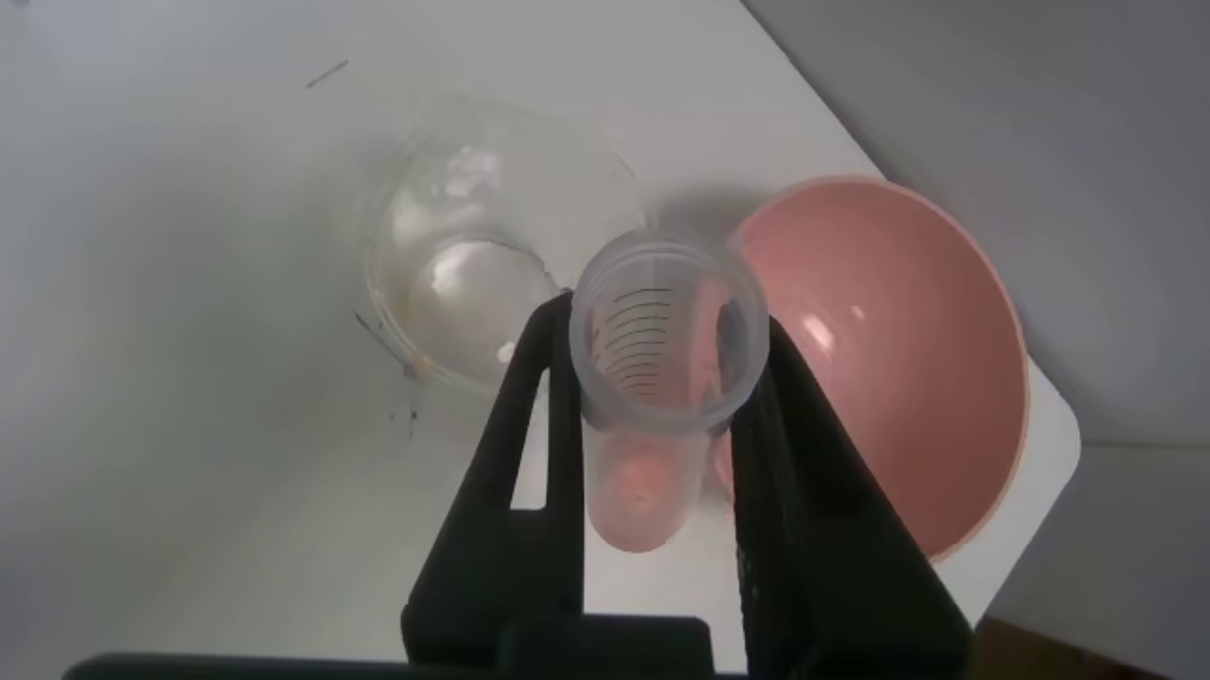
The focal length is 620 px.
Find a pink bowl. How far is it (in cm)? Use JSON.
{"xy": [883, 291], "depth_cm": 27.8}
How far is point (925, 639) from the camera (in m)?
0.064
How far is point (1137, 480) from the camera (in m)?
0.375
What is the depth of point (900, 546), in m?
0.074
